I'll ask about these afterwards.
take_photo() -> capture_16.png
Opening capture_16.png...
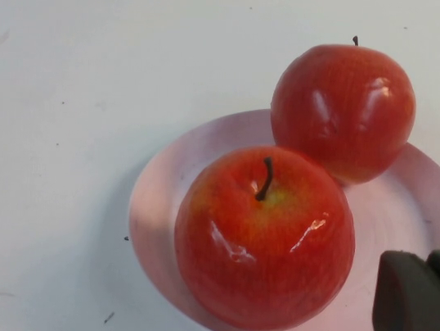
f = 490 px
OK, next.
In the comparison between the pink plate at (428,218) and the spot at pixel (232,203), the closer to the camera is the spot at pixel (232,203).
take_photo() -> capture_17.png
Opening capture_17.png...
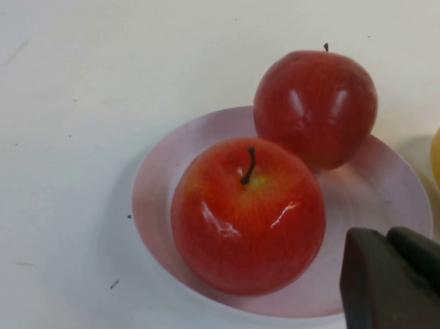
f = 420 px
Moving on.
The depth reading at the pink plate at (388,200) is 28 centimetres.
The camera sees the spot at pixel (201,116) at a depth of 32 centimetres.
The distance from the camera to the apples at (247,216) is 19 centimetres.
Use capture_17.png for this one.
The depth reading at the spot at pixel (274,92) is 26 centimetres.
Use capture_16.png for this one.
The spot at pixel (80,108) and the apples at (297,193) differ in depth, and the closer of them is the apples at (297,193).
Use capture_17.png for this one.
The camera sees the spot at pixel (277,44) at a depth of 46 centimetres.
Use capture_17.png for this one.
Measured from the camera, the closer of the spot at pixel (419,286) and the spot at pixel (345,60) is the spot at pixel (419,286).
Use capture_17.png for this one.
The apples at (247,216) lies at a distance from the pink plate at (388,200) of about 14 centimetres.
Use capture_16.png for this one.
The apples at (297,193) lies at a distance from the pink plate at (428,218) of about 12 centimetres.
